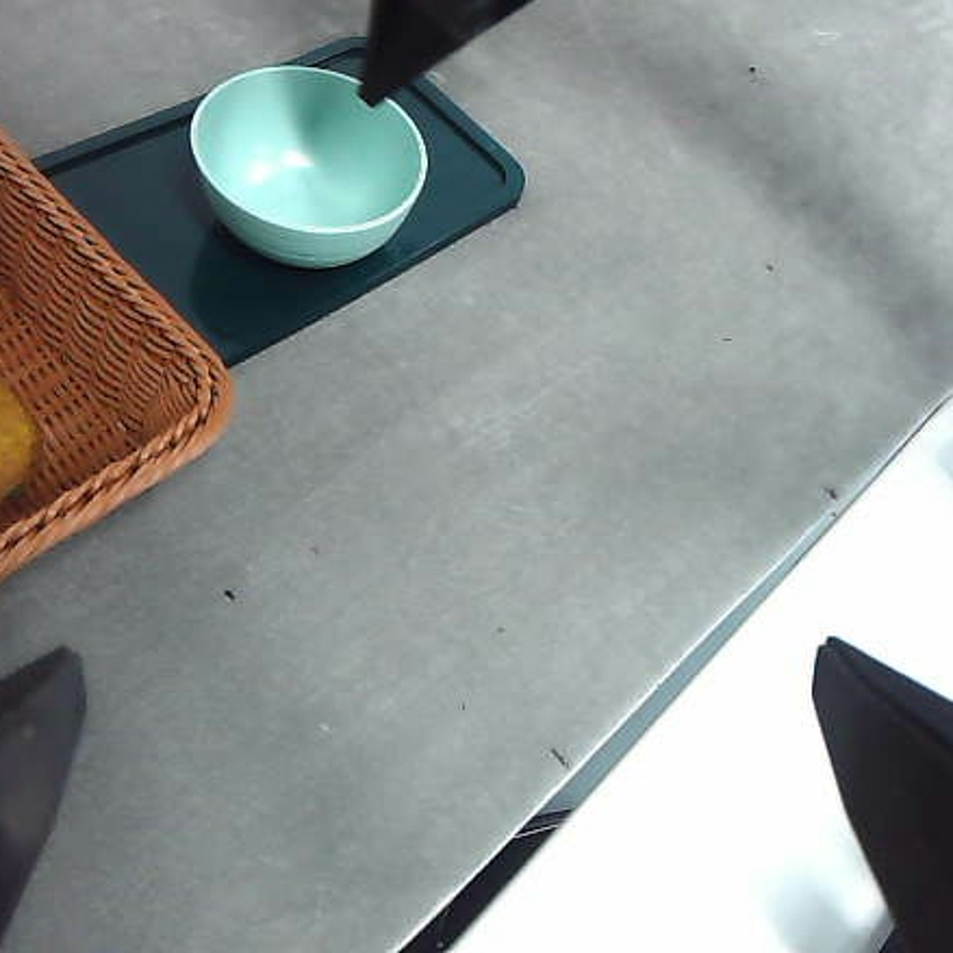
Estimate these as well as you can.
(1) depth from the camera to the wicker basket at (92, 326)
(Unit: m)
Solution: Roughly 0.446 m from the viewpoint.
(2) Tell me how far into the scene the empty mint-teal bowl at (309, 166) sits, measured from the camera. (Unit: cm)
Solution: About 57.1 cm.
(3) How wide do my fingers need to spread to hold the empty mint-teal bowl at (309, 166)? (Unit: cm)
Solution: My estimate is 12.0 cm.
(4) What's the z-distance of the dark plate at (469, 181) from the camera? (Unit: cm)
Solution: 59.6 cm, roughly.
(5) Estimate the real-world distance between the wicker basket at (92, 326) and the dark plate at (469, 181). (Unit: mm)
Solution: Straight line: 252 mm.
